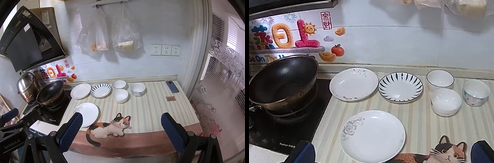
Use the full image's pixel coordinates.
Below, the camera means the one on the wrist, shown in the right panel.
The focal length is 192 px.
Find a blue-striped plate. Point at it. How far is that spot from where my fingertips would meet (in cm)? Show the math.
Where the fingertips would meet: at (390, 136), depth ≈ 13.1 cm
Blue-striped plate: at (401, 87), depth ≈ 79.1 cm
Forward = object depth - fingertip depth = 79.1 - 13.1 = 66.0 cm
Right of the fingertips ≈ 4.1 cm
Down from the fingertips ≈ -3.0 cm
Straight-line distance = √(forward² + right² + down²) = √(66.0² + 4.1² + (-3.0)²) = 66.2 cm
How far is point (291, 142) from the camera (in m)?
0.575
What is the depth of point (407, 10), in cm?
67.4
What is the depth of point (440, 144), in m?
0.579
